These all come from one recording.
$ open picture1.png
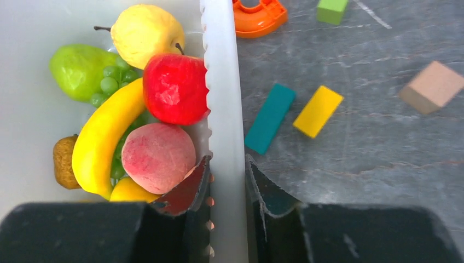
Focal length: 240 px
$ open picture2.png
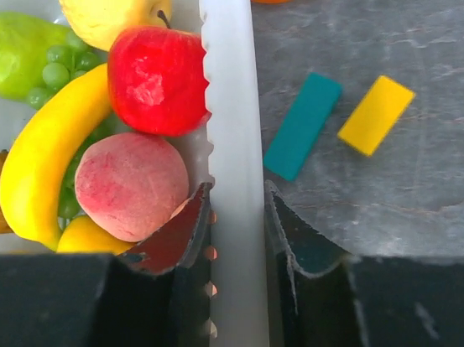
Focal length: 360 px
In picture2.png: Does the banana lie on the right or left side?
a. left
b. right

a

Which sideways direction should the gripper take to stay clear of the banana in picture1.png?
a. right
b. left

a

